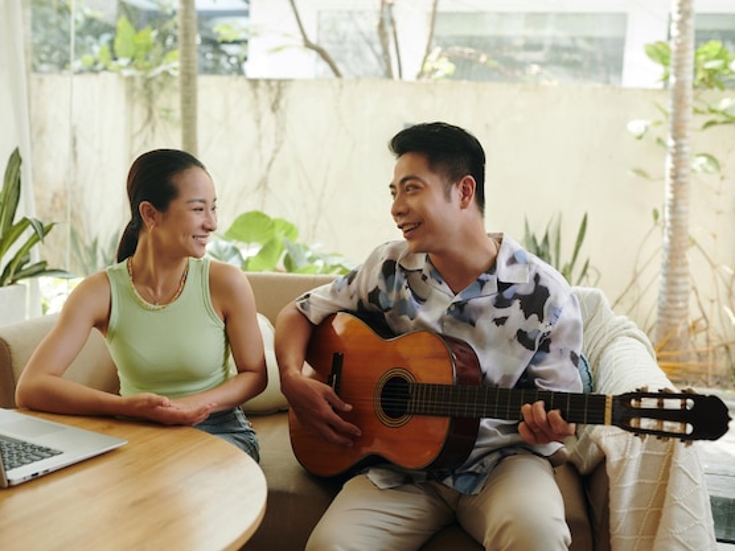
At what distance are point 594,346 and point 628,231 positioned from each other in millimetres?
2557

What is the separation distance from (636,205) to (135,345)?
3631 millimetres

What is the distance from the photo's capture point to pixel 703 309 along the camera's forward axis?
4.88 m

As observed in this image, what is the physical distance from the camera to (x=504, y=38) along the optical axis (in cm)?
525

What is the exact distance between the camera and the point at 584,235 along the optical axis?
196 inches

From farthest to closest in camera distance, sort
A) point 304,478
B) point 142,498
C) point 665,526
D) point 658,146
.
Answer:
point 658,146
point 304,478
point 665,526
point 142,498

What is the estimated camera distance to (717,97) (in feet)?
15.7

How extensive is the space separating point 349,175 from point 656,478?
11.8ft

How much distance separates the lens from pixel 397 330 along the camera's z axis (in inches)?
85.2

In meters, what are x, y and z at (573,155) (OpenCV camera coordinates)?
(1.17, -0.69, 5.01)

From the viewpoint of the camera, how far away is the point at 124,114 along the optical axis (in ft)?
18.0

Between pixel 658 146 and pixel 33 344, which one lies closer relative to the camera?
pixel 33 344

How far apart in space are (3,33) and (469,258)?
3.09m

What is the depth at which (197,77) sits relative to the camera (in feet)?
17.1

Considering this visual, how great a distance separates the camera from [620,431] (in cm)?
206

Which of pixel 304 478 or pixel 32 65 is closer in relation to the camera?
pixel 304 478

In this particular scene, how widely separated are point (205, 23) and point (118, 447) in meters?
4.49

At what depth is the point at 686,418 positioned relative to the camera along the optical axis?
159 cm

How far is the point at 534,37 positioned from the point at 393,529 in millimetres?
3975

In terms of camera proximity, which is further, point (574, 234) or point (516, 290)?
point (574, 234)

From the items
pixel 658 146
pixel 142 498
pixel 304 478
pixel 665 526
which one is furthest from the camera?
pixel 658 146

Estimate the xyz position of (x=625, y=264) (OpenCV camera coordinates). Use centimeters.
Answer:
(147, -6, 499)

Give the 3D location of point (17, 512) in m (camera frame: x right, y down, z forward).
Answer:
(-0.52, 0.35, 1.30)
